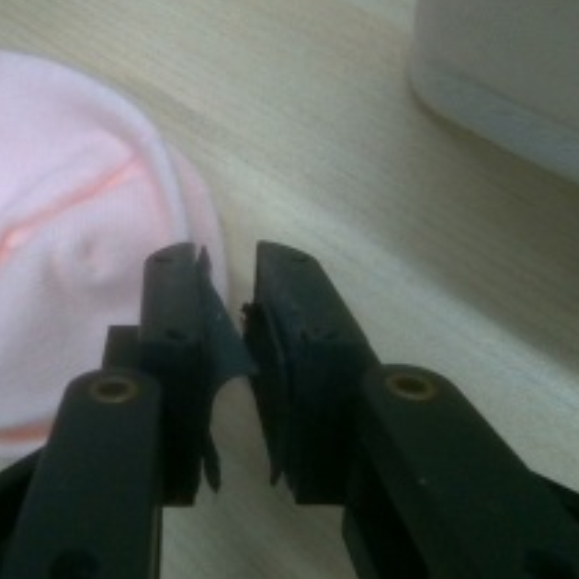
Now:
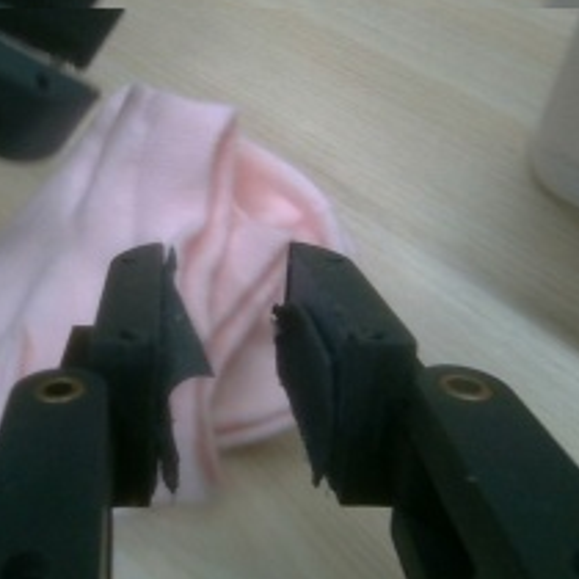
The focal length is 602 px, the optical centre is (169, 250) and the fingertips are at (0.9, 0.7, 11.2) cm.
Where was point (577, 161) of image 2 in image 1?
[457, 69]
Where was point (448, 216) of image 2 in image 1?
[314, 143]
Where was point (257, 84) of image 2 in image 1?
out of view
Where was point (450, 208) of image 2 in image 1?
[317, 133]
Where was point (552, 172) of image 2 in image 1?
[431, 84]
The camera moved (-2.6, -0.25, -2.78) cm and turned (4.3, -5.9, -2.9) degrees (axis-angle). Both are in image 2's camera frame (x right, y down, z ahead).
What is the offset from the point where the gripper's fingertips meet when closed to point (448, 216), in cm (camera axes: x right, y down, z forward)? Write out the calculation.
Match in image 1: (314, 143)
Lens distortion: small
With the camera's turn undone = (314, 143) rotated by (-4.3, 5.9, 2.9) degrees = (384, 196)
Shift in x = 384 - 448 = -64 px
Pixels from centre = 384 - 169 = 215 px
Depth = (focal length · move right - pixels from centre · move ahead) / shift = (602 · (-2.6) - 215 · (-2.78)) / (-64) = (-1565.2 - (-597.7)) / (-64) = -967.5 / (-64) = 15.1 cm
Right of the camera = (x - centre x) · depth / focal length = (448 - 169) · 15.1 / 602 = 7.0 cm
Down from the camera = (y - centre y) · depth / focal length = (216 - 250) · 15.1 / 602 = -0.9 cm
Offset = (right, down, depth) - fingertips = (7.0, -0.9, 15.1) - (0.9, 0.7, 11.2) = (6.1, -1.6, 3.9) cm
Between the fingers? no
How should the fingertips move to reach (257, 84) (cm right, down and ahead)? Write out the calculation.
Match in image 1: out of view, so can't triangulate
Depth ≈ 18.2 cm
Right of the camera = (x - centre x) · depth / focal length = (257 - 169) · 18.2 / 602 = 2.7 cm
Down from the camera = (y - centre y) · depth / focal length = (84 - 250) · 18.2 / 602 = -5.0 cm
Offset = (right, down, depth) - fingertips = (2.7, -5.0, 18.2) - (0.9, 0.7, 11.2) = (1.8, -5.7, 7.0) cm
Between the fingers? no
